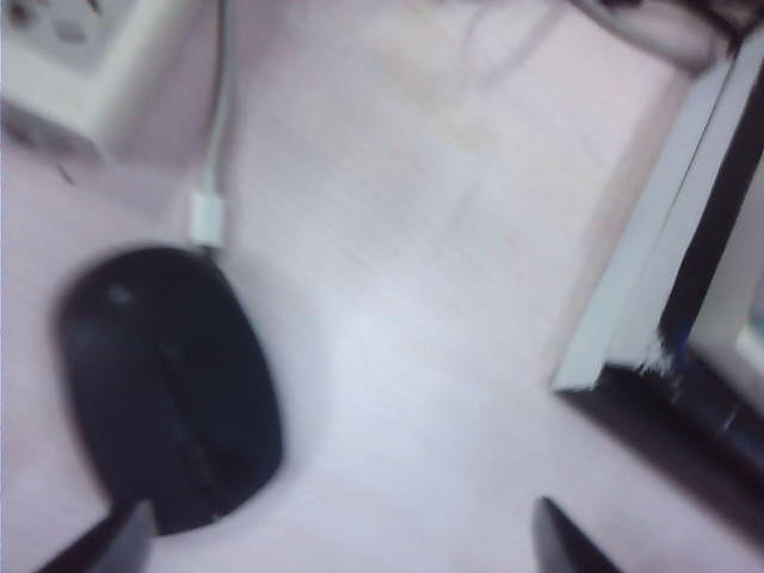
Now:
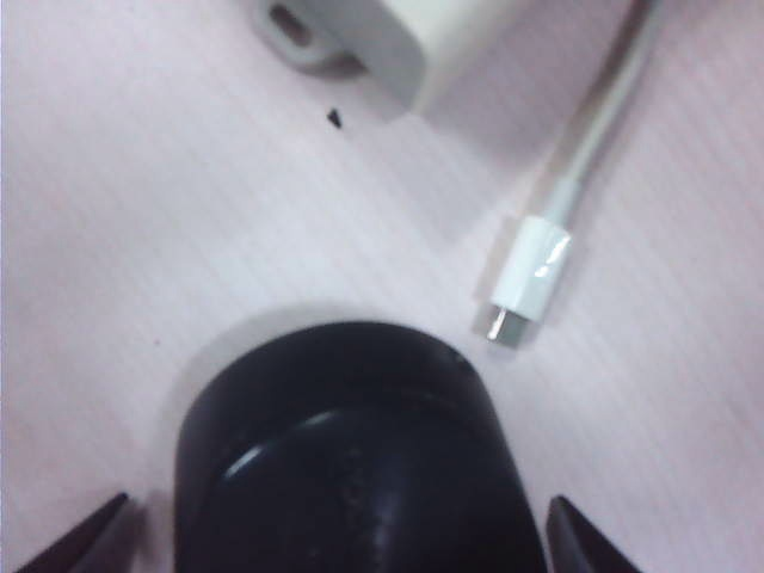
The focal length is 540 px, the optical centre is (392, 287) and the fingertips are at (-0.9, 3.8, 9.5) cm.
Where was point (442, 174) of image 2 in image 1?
[140, 186]
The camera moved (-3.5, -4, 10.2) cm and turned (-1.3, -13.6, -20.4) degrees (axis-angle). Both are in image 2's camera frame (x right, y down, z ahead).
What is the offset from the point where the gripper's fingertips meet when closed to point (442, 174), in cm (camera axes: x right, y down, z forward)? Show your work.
Same point in image 1: (140, 186)
Lens distortion: small
With the camera's turn undone = (140, 186) rotated by (1.3, 13.6, 20.4) degrees = (328, 126)
Parallax in x = 328 - 442 = -114 px
Pixels from centre = 328 - 392 = -64 px
Depth = (focal length × move right - pixels from centre × move ahead) / parallax = (540 × (-3.5) - (-64) × 10.2) / (-114) = (-1890 - (-652.8)) / (-114) = -1237.2 / (-114) = 10.9 cm
Right of the camera = (x - centre x) × depth / focal length = (442 - 392) × 10.9 / 540 = 1.0 cm
Down from the camera = (y - centre y) × depth / focal length = (174 - 287) × 10.9 / 540 = -2.3 cm
From the fingertips = (right, down, depth) - fingertips = (1.0, -2.3, 10.9) - (-0.9, 3.8, 9.5) = (1.9, -6.1, 1.4) cm
Would the fingertips close on that exact spot? no
